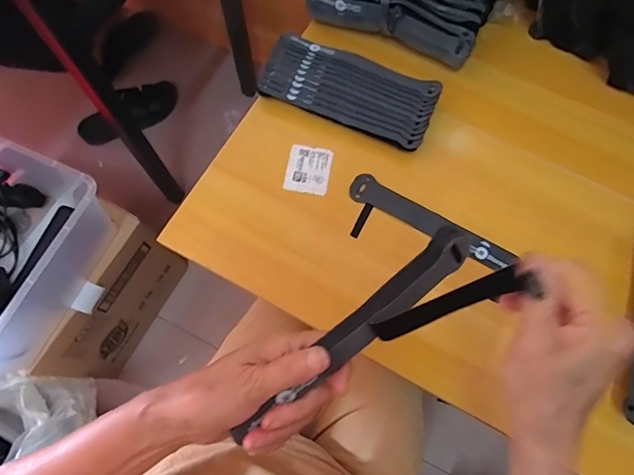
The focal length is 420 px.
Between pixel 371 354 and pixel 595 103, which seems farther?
pixel 595 103

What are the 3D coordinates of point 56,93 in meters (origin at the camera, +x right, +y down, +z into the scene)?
(-0.804, -0.443, 1.302)

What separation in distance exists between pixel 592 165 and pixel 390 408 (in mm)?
368

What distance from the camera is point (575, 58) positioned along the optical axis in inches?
21.72

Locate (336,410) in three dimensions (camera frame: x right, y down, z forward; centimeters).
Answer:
(2.3, 20.3, 49.5)

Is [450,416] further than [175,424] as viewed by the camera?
Yes

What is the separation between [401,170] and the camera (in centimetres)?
48.2

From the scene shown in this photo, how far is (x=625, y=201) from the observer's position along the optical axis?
47.9 cm

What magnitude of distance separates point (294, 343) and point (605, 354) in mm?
178

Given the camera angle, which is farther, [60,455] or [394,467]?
[394,467]

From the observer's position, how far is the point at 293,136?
497 mm

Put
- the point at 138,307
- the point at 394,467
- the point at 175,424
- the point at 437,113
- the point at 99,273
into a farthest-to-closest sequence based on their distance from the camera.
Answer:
the point at 138,307
the point at 99,273
the point at 437,113
the point at 394,467
the point at 175,424

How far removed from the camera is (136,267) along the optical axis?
2.496 ft

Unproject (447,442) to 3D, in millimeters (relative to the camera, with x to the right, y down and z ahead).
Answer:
(271, 424, 875)

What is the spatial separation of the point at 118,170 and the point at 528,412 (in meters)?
1.065

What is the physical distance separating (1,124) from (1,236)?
2.735 feet

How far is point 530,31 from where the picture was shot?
0.558 meters

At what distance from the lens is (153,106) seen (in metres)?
1.090

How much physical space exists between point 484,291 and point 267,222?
0.263 metres

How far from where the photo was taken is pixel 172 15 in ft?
3.726

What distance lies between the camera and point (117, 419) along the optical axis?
27.7 centimetres

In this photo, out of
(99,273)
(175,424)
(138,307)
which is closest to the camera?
(175,424)

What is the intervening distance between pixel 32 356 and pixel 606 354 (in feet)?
2.253
